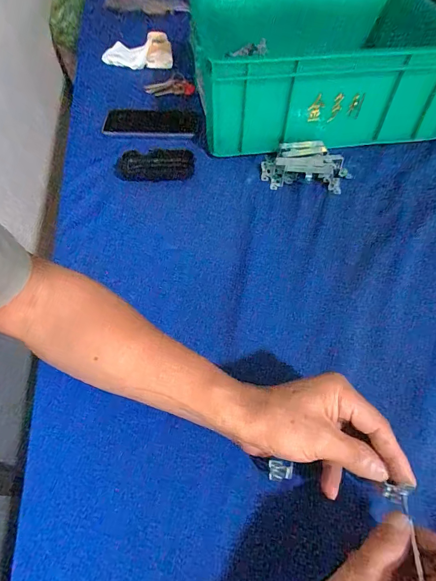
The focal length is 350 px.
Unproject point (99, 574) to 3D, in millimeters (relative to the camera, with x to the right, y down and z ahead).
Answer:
(-97, 233, 289)

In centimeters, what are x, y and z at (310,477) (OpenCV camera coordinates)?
(7.9, 16.0, 30.0)

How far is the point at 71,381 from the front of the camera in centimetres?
34.3

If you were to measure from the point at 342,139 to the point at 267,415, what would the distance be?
0.49 m

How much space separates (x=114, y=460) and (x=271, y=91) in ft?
1.67

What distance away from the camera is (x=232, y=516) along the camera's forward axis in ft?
1.00

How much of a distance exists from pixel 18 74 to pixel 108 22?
0.36 m

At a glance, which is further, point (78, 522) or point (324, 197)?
point (324, 197)

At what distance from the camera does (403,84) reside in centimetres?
51.2

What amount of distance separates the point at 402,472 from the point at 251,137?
52.5cm

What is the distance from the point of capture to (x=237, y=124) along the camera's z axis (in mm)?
581

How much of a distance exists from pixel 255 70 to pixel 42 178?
39.05 inches

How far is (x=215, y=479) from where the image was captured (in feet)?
1.04

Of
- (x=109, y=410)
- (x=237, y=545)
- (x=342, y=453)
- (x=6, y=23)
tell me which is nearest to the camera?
(x=342, y=453)

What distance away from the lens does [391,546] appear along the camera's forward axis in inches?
9.12

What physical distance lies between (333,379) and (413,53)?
466 mm

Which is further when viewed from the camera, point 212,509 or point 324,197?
point 324,197

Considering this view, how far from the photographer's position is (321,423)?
0.858 feet

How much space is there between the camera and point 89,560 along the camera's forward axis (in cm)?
29.4

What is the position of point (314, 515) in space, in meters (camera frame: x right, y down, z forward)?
(0.080, 0.186, 0.291)

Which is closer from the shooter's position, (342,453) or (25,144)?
(342,453)

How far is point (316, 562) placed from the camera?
0.28 meters

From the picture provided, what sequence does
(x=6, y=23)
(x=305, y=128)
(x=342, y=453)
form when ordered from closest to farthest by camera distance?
1. (x=342, y=453)
2. (x=305, y=128)
3. (x=6, y=23)
